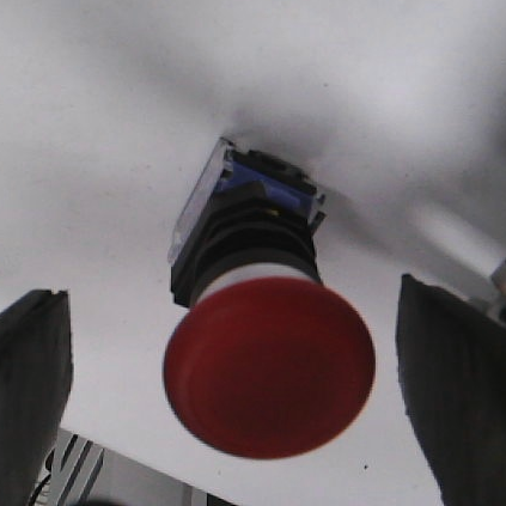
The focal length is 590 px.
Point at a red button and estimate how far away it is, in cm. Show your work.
Position in the image: (269, 361)
Edge pixels: (164, 367), (373, 367)
Size in the image = 373 − 164 = 209 px
True size ≈ 3.7 cm
Depth = focal length × true size ÷ size in the image = 590 × 3.7 ÷ 209 = 10.4 cm
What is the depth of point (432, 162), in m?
0.173
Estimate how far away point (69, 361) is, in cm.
11.9
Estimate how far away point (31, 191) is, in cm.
16.8
